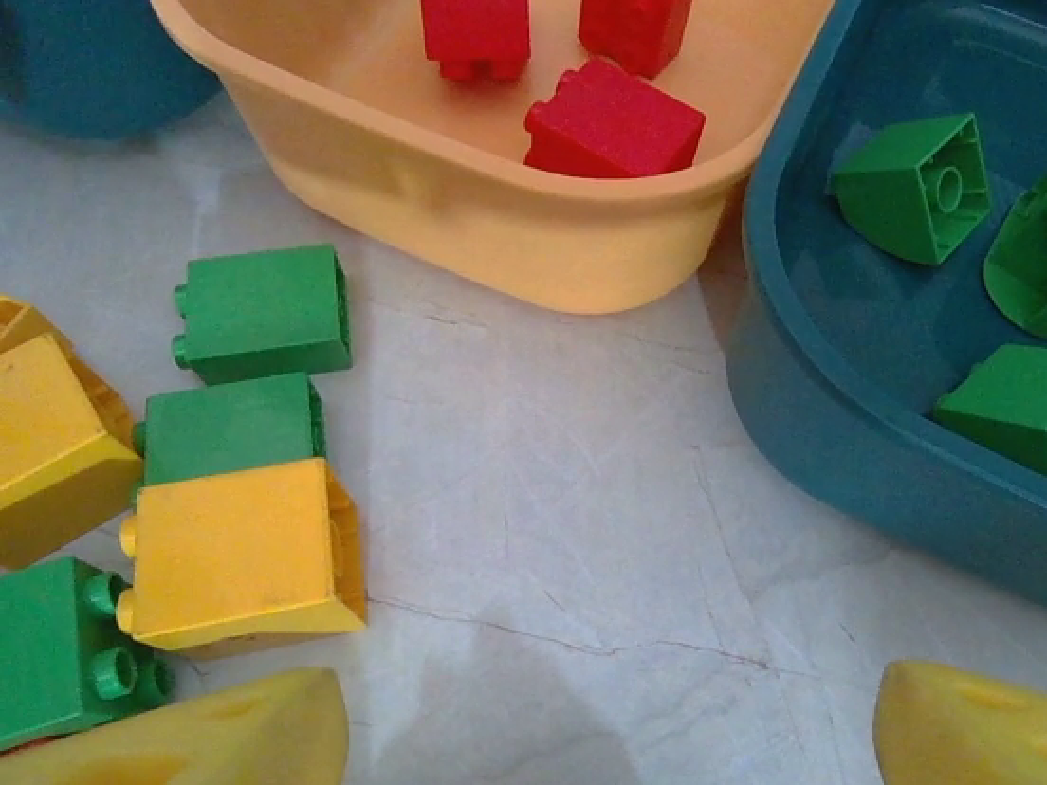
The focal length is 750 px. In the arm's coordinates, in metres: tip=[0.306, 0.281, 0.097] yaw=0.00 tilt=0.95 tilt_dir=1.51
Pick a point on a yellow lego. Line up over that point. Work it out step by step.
Yellow lego: at (247, 558)
Where the gripper would land: (576, 753)
Offset right in the image: about -0.068 m
Offset up in the image: about 0.034 m
Image right, in the arm's axes = (cos(yaw), sin(yaw)) = (cos(0.00), sin(0.00)) = (1.000, 0.000)
Image up, in the arm's axes = (-sin(yaw), cos(yaw)) = (0.000, 1.000)
Move = offset right * image right + offset up * image up = -0.068 * (1.000, 0.000) + 0.034 * (0.000, 1.000) = (-0.068, 0.034) m
Target = tip + move = (0.306, 0.281) + (-0.068, 0.034) = (0.238, 0.315) m
Length of the move = sqrt((-0.068)^2 + 0.034^2) = 0.076 m
Already lined up (within 0.02 m)? 0.076 >= 0.02, so no
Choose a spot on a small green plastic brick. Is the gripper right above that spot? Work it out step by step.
Small green plastic brick: at (262, 311)
Where the gripper would land: (576, 753)
Offset right in the image: about -0.083 m
Offset up in the image: about 0.103 m
Image right, in the arm's axes = (cos(yaw), sin(yaw)) = (cos(0.00), sin(0.00)) = (1.000, 0.000)
Image up, in the arm's axes = (-sin(yaw), cos(yaw)) = (0.000, 1.000)
Move = offset right * image right + offset up * image up = -0.083 * (1.000, 0.000) + 0.103 * (0.000, 1.000) = (-0.083, 0.103) m
Target = tip + move = (0.306, 0.281) + (-0.083, 0.103) = (0.223, 0.384) m
Length of the move = sqrt((-0.083)^2 + 0.103^2) = 0.132 m
Lined up (within 0.02 m)? 0.132 >= 0.02, so no
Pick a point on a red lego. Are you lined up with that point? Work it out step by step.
Red lego: at (475, 27)
Where the gripper would land: (576, 753)
Offset right in the image: about -0.034 m
Offset up in the image: about 0.196 m
Image right, in the arm's axes = (cos(yaw), sin(yaw)) = (cos(0.00), sin(0.00)) = (1.000, 0.000)
Image up, in the arm's axes = (-sin(yaw), cos(yaw)) = (0.000, 1.000)
Move = offset right * image right + offset up * image up = -0.034 * (1.000, 0.000) + 0.196 * (0.000, 1.000) = (-0.034, 0.196) m
Target = tip + move = (0.306, 0.281) + (-0.034, 0.196) = (0.272, 0.477) m
Length of the move = sqrt((-0.034)^2 + 0.196^2) = 0.199 m
Lined up (within 0.02 m)? 0.199 >= 0.02, so no
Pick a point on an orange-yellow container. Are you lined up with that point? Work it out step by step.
Orange-yellow container: at (403, 154)
Where the gripper would land: (576, 753)
Offset right in the image: about -0.042 m
Offset up in the image: about 0.116 m
Image right, in the arm's axes = (cos(yaw), sin(yaw)) = (cos(0.00), sin(0.00)) = (1.000, 0.000)
Image up, in the arm's axes = (-sin(yaw), cos(yaw)) = (0.000, 1.000)
Move = offset right * image right + offset up * image up = -0.042 * (1.000, 0.000) + 0.116 * (0.000, 1.000) = (-0.042, 0.116) m
Target = tip + move = (0.306, 0.281) + (-0.042, 0.116) = (0.264, 0.397) m
Length of the move = sqrt((-0.042)^2 + 0.116^2) = 0.123 m
Lined up (within 0.02 m)? 0.123 >= 0.02, so no
